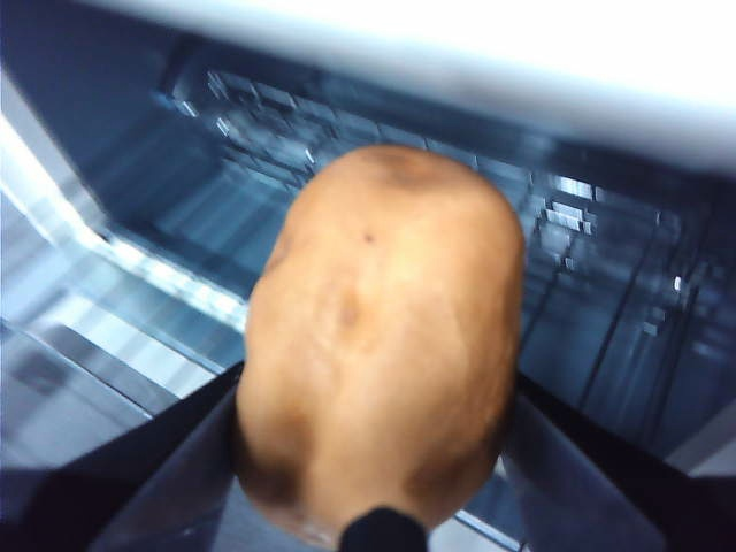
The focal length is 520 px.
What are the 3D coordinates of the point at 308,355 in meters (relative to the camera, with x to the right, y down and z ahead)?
(-0.012, 0.014, 0.088)

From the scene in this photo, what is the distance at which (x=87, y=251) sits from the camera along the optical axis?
250 mm

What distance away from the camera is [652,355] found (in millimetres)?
211

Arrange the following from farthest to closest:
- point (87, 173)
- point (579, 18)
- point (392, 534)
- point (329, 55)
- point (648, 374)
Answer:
point (87, 173), point (648, 374), point (329, 55), point (579, 18), point (392, 534)

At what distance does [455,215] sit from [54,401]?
9.82 inches

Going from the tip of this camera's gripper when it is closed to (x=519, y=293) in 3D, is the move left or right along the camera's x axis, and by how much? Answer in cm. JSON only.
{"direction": "right", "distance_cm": 2.8}

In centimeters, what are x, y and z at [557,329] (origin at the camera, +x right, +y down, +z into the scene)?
(8.1, 2.5, 23.3)

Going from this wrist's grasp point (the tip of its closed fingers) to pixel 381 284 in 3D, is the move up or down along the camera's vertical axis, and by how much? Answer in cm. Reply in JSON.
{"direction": "up", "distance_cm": 2.4}

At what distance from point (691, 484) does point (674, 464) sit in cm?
8.0

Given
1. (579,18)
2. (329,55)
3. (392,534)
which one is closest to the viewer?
(392,534)

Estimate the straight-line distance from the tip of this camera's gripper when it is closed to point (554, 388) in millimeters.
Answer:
115

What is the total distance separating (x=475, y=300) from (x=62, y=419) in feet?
0.793

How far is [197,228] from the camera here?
0.258 metres

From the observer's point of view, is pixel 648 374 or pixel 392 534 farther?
pixel 648 374

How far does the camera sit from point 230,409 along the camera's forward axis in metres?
0.108

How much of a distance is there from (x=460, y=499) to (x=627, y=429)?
0.130 m

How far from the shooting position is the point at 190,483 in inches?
3.70

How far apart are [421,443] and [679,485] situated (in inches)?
1.48

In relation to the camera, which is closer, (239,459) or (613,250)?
(239,459)

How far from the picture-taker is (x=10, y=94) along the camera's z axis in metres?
0.193

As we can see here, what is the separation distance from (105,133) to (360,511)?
0.213m

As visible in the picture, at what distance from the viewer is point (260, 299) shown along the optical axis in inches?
3.86

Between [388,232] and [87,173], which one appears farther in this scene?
[87,173]

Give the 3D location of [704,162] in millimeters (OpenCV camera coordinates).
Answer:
(83, -28, 132)

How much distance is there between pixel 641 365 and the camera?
0.211 meters

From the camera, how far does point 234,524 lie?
0.214 meters

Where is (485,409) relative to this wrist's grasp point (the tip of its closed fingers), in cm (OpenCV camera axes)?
(2.0, -0.1, -4.0)
